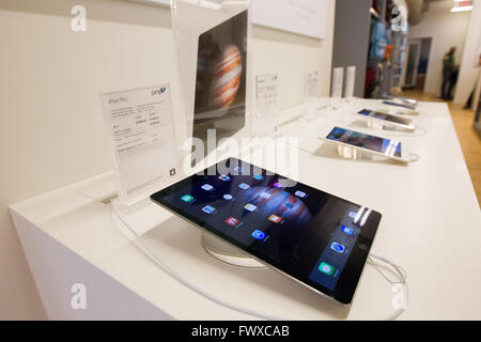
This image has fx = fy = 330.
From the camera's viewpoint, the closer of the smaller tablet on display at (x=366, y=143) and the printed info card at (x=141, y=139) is the printed info card.
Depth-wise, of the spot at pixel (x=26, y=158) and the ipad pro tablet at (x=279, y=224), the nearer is the ipad pro tablet at (x=279, y=224).
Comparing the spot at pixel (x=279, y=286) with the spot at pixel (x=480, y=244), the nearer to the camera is the spot at pixel (x=279, y=286).
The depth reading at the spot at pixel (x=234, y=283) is 37.3 centimetres.
